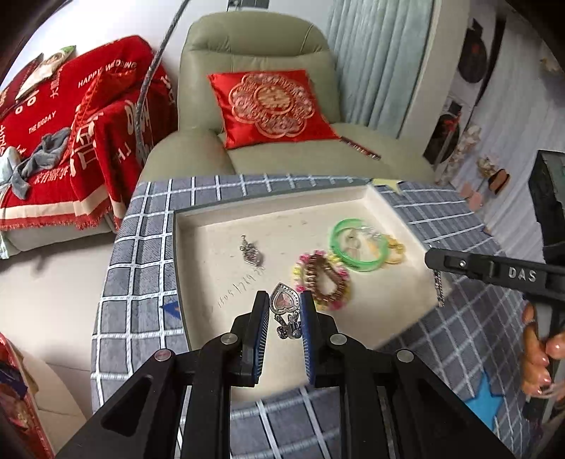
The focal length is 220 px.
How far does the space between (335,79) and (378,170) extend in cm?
68.6

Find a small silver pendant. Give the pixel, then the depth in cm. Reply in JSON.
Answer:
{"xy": [251, 251], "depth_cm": 23.8}

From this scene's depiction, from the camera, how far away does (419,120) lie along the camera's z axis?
2.733 ft

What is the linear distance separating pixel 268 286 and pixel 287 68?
975 mm

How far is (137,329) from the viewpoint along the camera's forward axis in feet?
0.549

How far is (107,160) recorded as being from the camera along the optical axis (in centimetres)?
45.9

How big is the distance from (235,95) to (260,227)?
626 mm

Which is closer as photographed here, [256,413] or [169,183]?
[256,413]

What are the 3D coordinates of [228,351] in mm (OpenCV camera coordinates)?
(-20, 39, 68)

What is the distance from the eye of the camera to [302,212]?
11.82 inches

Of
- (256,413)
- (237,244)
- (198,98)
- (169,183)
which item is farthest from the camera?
(198,98)

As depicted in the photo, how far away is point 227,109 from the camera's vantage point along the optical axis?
0.636 metres

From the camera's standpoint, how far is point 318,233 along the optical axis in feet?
0.909

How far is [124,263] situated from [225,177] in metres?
0.206

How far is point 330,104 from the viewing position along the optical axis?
0.902m

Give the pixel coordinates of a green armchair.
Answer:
(254, 46)

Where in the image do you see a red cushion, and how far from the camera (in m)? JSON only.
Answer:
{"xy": [272, 106], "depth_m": 0.649}

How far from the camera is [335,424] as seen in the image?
136mm

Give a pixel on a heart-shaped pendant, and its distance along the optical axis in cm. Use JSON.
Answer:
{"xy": [284, 301], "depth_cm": 12.7}

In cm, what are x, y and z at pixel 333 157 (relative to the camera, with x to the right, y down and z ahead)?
(15.1, -26.0, 62.8)

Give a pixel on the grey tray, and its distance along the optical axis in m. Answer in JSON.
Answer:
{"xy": [385, 207], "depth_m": 0.303}

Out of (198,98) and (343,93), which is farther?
(343,93)
